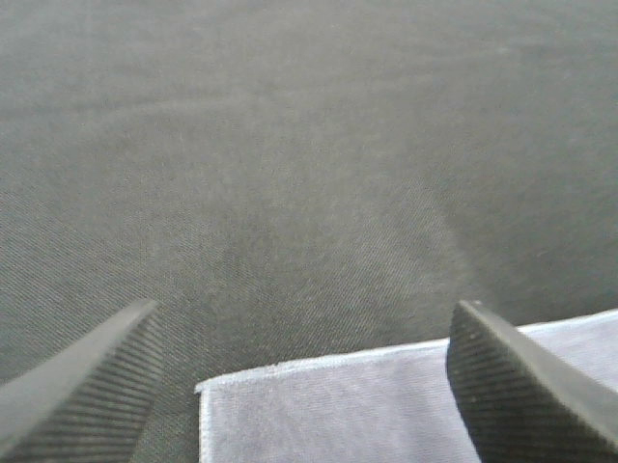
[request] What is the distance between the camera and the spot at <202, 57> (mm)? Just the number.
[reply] 509
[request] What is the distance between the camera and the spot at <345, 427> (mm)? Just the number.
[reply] 253
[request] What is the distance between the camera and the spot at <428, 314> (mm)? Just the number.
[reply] 301
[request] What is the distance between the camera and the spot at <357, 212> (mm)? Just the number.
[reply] 359
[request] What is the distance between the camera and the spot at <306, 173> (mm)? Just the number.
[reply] 388
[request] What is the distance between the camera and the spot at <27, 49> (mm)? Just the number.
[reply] 507
